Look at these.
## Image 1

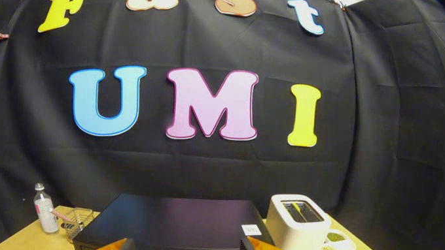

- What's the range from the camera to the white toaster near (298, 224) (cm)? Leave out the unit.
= 38.2
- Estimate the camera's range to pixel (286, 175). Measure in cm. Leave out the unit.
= 87.4
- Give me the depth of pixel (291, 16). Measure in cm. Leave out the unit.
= 91.8
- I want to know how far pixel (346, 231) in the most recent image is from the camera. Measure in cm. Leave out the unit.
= 56.3
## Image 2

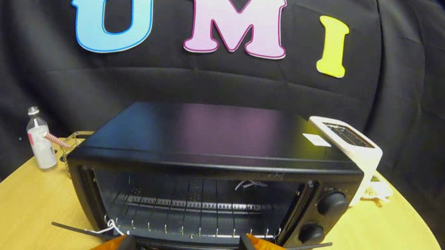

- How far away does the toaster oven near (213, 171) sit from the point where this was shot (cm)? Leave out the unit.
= 18.1
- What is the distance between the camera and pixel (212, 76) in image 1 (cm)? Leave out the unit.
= 81.9
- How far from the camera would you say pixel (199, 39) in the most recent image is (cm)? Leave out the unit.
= 66.3
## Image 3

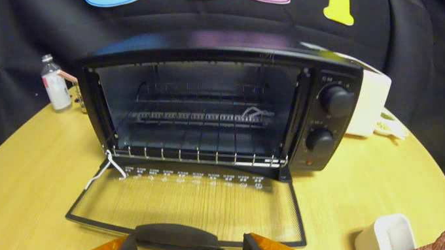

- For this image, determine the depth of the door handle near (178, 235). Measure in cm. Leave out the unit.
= 18.8
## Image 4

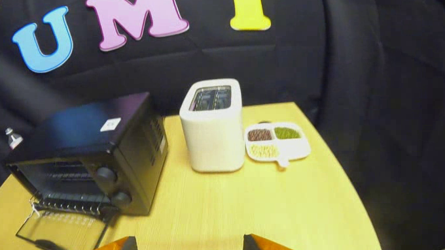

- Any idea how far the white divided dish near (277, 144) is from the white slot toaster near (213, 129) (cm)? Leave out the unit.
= 17.8
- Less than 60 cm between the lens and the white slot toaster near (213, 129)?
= yes
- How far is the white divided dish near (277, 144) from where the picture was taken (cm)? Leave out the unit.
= 49.7
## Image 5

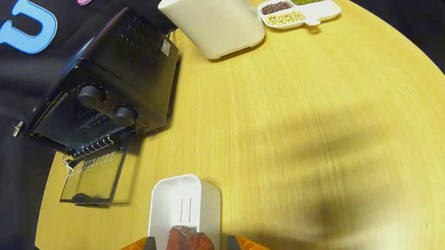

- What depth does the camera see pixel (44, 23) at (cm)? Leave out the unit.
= 53.8
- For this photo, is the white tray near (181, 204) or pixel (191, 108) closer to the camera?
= white tray near (181, 204)
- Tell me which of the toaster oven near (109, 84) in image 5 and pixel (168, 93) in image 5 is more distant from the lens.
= pixel (168, 93) in image 5
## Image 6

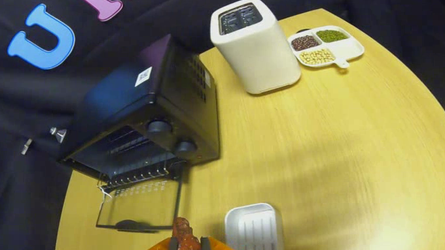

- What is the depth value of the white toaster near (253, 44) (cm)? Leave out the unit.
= 32.5
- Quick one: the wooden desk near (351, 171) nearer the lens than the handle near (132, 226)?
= yes
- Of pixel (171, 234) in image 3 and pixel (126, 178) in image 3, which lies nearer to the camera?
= pixel (171, 234) in image 3
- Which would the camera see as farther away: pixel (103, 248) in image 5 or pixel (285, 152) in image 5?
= pixel (103, 248) in image 5
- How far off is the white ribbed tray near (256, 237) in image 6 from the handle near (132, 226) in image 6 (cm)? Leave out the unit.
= 24.0
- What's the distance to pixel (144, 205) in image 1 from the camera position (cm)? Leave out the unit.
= 38.0
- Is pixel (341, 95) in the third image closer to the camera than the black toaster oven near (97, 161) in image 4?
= yes
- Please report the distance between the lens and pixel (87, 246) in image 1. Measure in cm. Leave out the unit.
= 21.3
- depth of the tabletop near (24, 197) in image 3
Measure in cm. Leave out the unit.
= 22.2
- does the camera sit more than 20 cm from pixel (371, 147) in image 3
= yes
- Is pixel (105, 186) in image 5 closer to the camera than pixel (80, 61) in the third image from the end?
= yes
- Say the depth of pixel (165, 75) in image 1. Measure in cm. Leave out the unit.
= 78.2
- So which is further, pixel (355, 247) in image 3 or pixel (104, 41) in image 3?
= pixel (104, 41) in image 3
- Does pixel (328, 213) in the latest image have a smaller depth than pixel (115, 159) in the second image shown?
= no
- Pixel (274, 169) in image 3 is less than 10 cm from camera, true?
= no
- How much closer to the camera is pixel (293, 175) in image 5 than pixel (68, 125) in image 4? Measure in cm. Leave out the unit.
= 15.7
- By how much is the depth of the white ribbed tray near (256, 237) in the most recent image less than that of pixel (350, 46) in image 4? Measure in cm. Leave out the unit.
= 47.6
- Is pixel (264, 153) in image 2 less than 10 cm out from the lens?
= no
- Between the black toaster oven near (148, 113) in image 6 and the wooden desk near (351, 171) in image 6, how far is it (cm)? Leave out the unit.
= 29.8
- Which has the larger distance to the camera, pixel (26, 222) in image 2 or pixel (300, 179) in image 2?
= pixel (26, 222) in image 2
